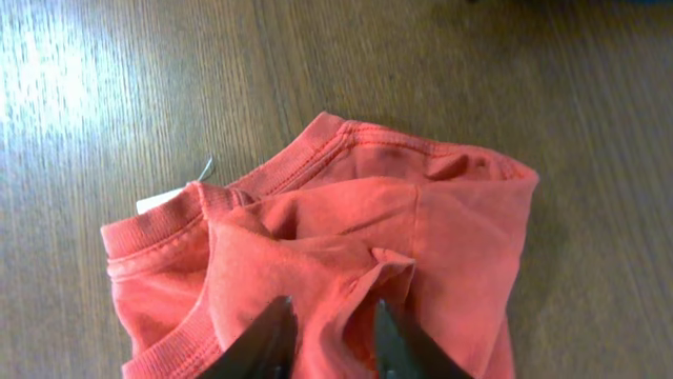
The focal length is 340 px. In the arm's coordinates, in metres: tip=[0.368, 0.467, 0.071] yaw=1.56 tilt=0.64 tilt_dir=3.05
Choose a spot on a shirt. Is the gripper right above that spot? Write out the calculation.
Shirt: pixel (442, 212)
Spot straight below the gripper: (329, 305)
Gap right in the picture ~ 0.043 m
Gap up in the picture ~ 0.032 m
Picture right, in the arm's axes = (cos(yaw), sin(yaw)) = (cos(1.56), sin(1.56)) = (0.011, 1.000)
Picture up, in the arm's axes = (-sin(yaw), cos(yaw)) = (-1.000, 0.011)
Move = gap right * picture right + gap up * picture up = 0.043 * (0.011, 1.000) + 0.032 * (-1.000, 0.011) = (-0.032, 0.043) m
Target = tip + move = (0.368, 0.467) + (-0.032, 0.043) = (0.336, 0.510) m
Length of the move = sqrt((-0.032)**2 + 0.043**2) = 0.054 m
Lined up (within 0.02 m)? 0.054 >= 0.02, so no
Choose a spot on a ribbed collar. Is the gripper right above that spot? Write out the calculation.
Ribbed collar: pixel (159, 237)
Spot straight below the gripper: (329, 305)
Gap right in the picture ~ -0.070 m
Gap up in the picture ~ 0.023 m
Picture right, in the arm's axes = (cos(yaw), sin(yaw)) = (cos(1.56), sin(1.56)) = (0.011, 1.000)
Picture up, in the arm's axes = (-sin(yaw), cos(yaw)) = (-1.000, 0.011)
Move = gap right * picture right + gap up * picture up = -0.070 * (0.011, 1.000) + 0.023 * (-1.000, 0.011) = (-0.024, -0.070) m
Target = tip + move = (0.368, 0.467) + (-0.024, -0.070) = (0.344, 0.397) m
Length of the move = sqrt((-0.024)**2 + (-0.070)**2) = 0.074 m
Lined up (within 0.02 m)? 0.074 >= 0.02, so no
